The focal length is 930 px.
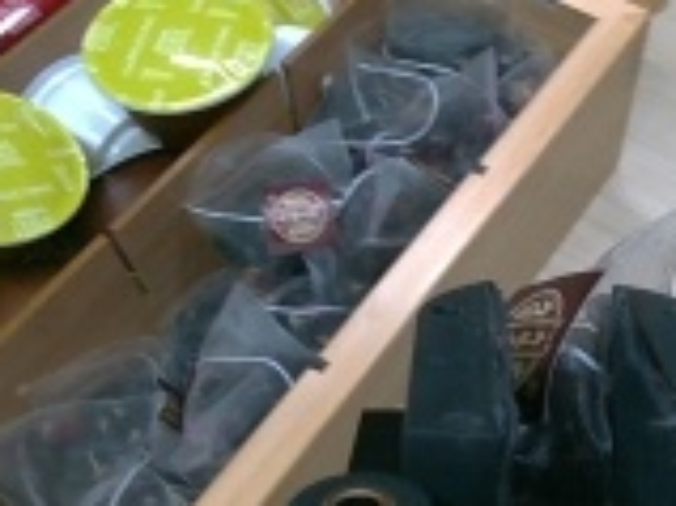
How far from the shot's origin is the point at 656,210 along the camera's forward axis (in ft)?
1.054

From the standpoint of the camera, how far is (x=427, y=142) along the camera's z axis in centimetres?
27.4

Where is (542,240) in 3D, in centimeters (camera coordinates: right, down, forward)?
(6.6, -0.4, 29.4)

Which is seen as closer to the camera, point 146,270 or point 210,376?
point 210,376

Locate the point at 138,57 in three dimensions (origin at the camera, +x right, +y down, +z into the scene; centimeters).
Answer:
(-5.4, -5.4, 27.0)

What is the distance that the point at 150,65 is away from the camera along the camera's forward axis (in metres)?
0.267

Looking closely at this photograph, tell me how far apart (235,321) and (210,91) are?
6.3 cm

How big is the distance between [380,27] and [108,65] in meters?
0.085

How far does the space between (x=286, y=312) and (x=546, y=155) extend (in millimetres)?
84

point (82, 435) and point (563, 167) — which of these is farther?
point (563, 167)

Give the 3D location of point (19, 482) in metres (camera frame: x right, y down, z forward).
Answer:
(-0.079, 0.058, 0.243)

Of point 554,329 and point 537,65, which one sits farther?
point 537,65

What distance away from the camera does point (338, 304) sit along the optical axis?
257 mm

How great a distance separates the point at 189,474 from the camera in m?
0.235

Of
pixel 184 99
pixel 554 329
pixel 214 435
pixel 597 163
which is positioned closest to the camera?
pixel 554 329

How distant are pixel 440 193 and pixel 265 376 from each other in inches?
2.78

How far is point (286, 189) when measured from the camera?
26.6cm

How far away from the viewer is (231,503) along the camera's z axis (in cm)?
20.5

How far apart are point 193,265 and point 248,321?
43mm

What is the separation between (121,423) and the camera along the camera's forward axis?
0.845ft

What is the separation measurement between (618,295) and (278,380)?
0.144 metres

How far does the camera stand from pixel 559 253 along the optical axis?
316mm

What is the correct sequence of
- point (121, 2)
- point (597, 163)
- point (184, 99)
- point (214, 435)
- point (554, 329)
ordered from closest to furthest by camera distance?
1. point (554, 329)
2. point (214, 435)
3. point (184, 99)
4. point (121, 2)
5. point (597, 163)
